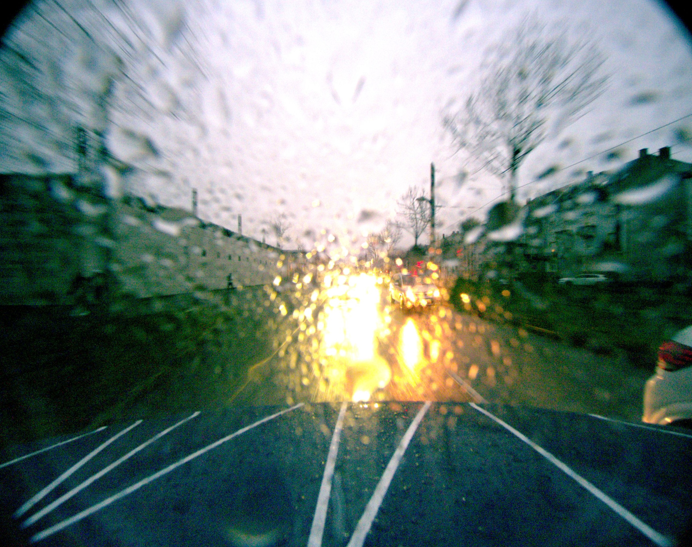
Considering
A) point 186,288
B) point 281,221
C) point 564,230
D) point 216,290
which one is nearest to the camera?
point 186,288

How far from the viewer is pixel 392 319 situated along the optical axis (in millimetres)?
9032

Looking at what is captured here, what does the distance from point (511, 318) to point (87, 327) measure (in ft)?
43.8

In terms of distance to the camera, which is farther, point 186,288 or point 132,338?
point 186,288

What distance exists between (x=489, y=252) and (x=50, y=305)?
254ft

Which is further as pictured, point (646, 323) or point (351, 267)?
point (351, 267)

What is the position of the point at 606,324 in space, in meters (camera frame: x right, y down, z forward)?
(2.12, 0.42, 2.01)

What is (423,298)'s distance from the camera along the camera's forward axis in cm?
1082

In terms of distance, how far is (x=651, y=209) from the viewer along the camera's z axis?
107 ft

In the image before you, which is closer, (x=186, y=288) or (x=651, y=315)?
(x=651, y=315)

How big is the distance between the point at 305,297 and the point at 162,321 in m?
10.3

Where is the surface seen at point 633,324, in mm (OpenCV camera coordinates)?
(2105, 374, 1799)

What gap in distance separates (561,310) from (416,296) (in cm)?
527

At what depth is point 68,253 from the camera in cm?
1159

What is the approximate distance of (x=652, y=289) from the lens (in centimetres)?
2157

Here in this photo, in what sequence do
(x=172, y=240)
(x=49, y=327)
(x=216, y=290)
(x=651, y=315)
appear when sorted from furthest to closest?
(x=216, y=290) > (x=172, y=240) > (x=49, y=327) > (x=651, y=315)

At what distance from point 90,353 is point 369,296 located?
1488 centimetres

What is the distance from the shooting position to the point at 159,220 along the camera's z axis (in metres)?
16.3

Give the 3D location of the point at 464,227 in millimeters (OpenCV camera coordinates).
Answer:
(16508, -6357, 34521)

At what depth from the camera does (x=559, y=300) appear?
42.7 ft

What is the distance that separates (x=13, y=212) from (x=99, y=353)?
13304 millimetres

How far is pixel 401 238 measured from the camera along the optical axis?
33.0m

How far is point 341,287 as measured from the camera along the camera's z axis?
13.9 metres
